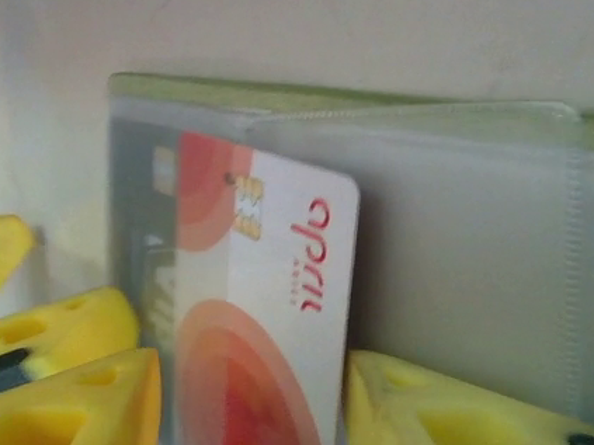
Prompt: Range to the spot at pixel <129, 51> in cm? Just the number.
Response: 15.2

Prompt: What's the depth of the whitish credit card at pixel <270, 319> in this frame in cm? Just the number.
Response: 10.8

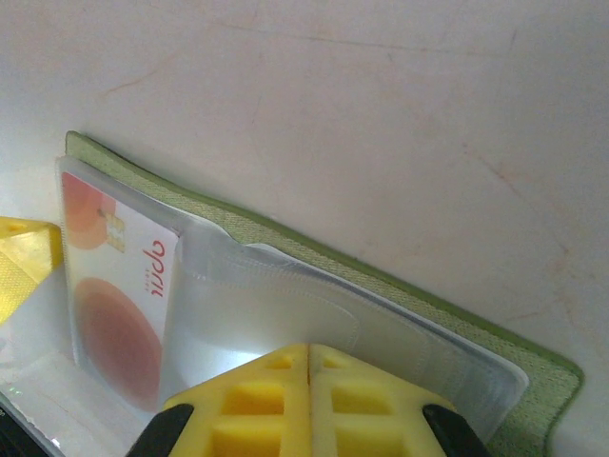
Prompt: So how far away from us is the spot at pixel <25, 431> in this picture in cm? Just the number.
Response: 29.1

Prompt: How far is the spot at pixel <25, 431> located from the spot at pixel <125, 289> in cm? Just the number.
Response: 27.4

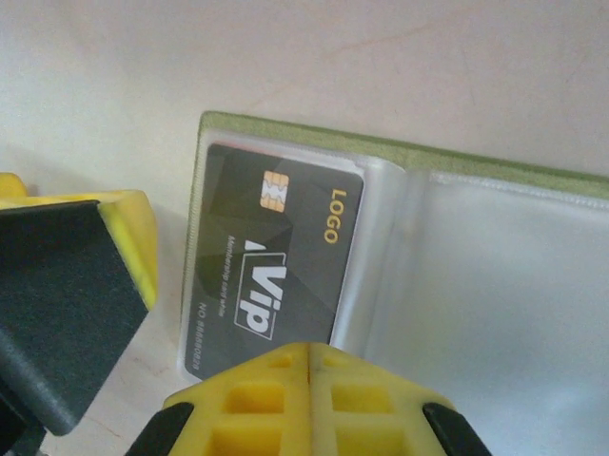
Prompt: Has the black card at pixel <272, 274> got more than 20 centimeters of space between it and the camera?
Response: No.

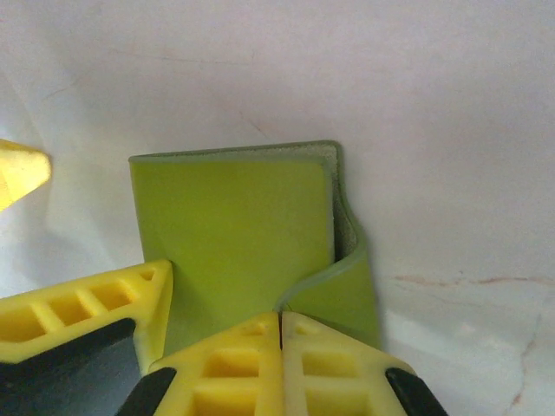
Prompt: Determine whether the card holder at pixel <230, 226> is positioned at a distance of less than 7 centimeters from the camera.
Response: No.

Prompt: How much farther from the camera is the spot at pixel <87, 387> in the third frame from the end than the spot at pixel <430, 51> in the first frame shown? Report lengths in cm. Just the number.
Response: 10.6

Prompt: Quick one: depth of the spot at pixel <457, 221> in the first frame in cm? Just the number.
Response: 9.1

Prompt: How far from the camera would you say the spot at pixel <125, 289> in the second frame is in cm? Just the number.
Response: 12.0

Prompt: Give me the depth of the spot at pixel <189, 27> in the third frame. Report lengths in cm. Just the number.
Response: 13.2

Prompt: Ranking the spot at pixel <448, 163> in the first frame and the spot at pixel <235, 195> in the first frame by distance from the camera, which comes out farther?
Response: spot at pixel <235, 195> in the first frame

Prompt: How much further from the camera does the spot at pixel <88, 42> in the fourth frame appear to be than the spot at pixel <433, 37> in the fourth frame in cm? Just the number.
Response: 5.4

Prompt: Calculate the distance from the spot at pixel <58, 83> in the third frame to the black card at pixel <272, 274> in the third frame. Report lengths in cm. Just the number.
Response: 13.9

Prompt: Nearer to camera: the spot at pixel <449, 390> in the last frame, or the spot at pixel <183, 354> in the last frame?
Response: spot at pixel <183, 354> in the last frame

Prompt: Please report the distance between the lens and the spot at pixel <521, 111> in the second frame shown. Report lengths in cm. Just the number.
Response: 6.2

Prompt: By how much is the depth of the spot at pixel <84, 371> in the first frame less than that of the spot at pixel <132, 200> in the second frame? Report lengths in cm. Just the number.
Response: 2.6

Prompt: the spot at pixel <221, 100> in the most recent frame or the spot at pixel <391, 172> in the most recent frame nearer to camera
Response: spot at pixel <391, 172> in the most recent frame

